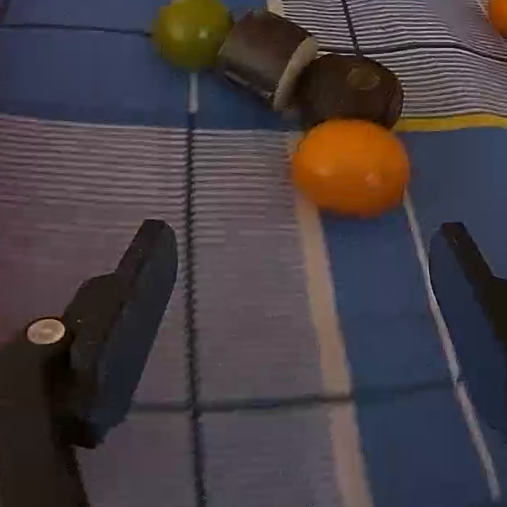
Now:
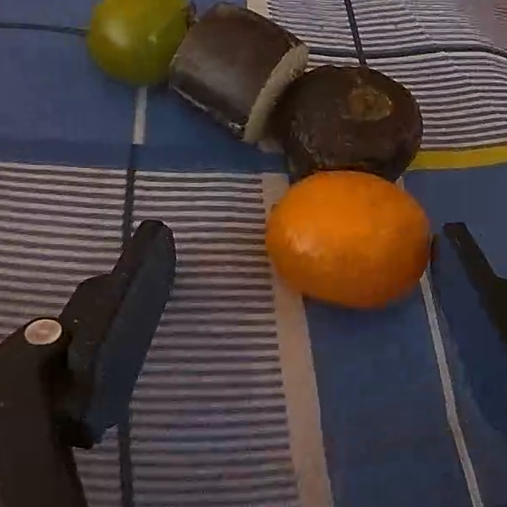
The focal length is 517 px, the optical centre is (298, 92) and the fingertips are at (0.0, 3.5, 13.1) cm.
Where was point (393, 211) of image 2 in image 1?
[383, 147]
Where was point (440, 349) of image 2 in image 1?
[422, 253]
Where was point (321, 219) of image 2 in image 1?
[330, 152]
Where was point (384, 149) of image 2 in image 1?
[376, 109]
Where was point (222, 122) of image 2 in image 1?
[258, 92]
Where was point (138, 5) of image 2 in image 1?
[190, 12]
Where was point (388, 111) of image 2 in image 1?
[377, 83]
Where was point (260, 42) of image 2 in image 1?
[284, 37]
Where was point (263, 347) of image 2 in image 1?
[289, 246]
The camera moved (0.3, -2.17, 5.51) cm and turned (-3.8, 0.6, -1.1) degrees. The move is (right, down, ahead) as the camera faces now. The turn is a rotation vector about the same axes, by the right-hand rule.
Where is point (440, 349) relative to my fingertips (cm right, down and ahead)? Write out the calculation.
Match in image 1: (422, 253)
Lens distortion: too large to triangulate
Depth by eye ≈ 12.1 cm
Right of the camera ≈ 3.7 cm
Down from the camera ≈ 6.8 cm
Offset = (right, down, depth) - fingertips = (3.7, 6.8, 12.1) - (0.0, 3.5, 13.1) = (3.7, 3.3, -1.0) cm
Between the fingers? no
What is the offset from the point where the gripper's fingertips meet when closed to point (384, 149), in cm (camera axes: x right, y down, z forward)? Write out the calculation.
Match in image 1: (376, 109)
Lens distortion: small
With the camera's turn undone = (376, 109) rotated by (3.8, -0.6, 1.1) degrees = (370, 76)
Shift in y = 76 - 149 = -73 px
Pixels from centre = 76 - 92 = -16 px
Depth = (focal length · move down - pixels from centre · move ahead) / shift = (517 · (-2.17) - (-16) · 5.51) / (-73) = (-1121.89 - (-88.16)) / (-73) = -1033.73 / (-73) = 14.2 cm
Right of the camera = (x - centre x) · depth / focal length = (384 - 298) · 14.2 / 517 = 2.4 cm
Down from the camera = (y - centre y) · depth / focal length = (149 - 92) · 14.2 / 517 = 1.6 cm
Offset = (right, down, depth) - fingertips = (2.4, 1.6, 14.2) - (0.0, 3.5, 13.1) = (2.4, -1.9, 1.1) cm
Between the fingers? maybe
